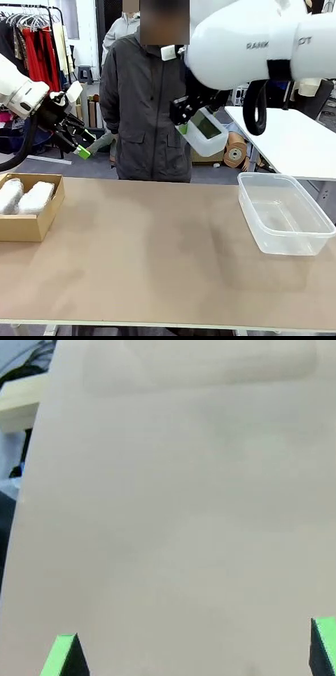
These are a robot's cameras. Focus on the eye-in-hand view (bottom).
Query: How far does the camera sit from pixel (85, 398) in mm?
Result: About 566 mm
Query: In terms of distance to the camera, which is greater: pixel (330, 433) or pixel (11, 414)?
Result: Pixel (11, 414)
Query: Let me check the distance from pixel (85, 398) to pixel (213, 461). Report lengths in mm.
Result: About 215 mm
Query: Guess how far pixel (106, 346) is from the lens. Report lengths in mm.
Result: About 610 mm
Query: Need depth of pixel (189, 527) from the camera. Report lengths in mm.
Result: About 451 mm
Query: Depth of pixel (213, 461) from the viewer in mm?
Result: About 481 mm
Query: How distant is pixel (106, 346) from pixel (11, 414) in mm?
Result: About 1125 mm
